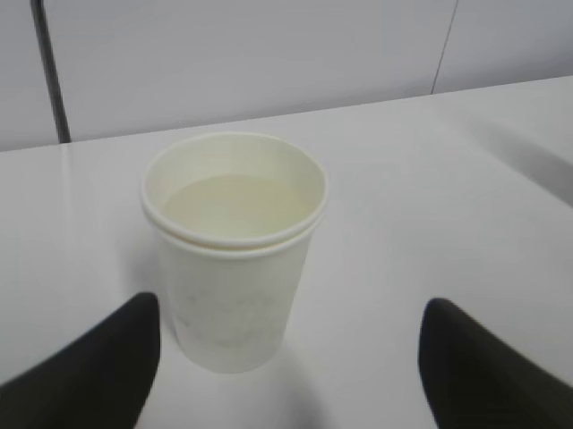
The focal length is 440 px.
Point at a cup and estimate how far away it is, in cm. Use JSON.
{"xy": [231, 270], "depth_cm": 14.6}
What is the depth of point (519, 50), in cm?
54.6
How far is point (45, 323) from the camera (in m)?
0.205
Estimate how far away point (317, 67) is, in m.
0.421
